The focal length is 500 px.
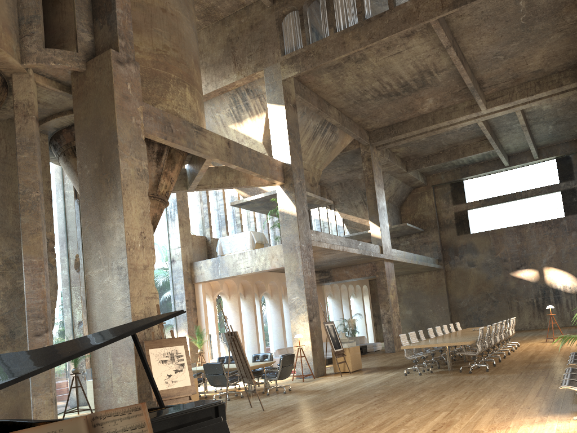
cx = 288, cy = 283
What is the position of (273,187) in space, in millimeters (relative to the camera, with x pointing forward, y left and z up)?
(17801, 557, 3450)

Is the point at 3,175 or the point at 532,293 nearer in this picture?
the point at 3,175

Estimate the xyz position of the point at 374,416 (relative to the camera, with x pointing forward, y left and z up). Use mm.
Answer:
(7632, -1333, -2055)

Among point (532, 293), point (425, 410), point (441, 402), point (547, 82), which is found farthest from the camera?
point (532, 293)

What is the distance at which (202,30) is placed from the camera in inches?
645

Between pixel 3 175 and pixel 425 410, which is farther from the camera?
pixel 3 175

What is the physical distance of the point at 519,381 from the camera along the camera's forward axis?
31.4ft

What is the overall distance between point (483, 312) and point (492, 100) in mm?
12718

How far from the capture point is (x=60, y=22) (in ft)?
34.2

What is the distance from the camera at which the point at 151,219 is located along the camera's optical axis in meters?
11.8

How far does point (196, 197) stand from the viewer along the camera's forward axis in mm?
55576

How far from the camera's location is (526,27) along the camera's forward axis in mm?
14315

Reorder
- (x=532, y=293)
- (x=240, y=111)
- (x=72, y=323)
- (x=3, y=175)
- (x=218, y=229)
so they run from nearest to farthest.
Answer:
(x=3, y=175)
(x=72, y=323)
(x=240, y=111)
(x=532, y=293)
(x=218, y=229)

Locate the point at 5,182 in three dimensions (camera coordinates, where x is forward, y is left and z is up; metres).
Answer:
(10.11, 5.78, 2.05)

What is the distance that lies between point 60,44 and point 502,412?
10.9 meters

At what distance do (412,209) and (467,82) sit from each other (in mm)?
13430

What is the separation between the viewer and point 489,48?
15294 millimetres

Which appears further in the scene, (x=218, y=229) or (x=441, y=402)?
(x=218, y=229)

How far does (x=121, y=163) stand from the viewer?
26.9 feet

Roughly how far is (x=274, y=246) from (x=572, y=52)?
1161cm

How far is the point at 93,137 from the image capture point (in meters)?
8.54

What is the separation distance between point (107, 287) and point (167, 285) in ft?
169

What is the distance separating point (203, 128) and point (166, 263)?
1851 inches
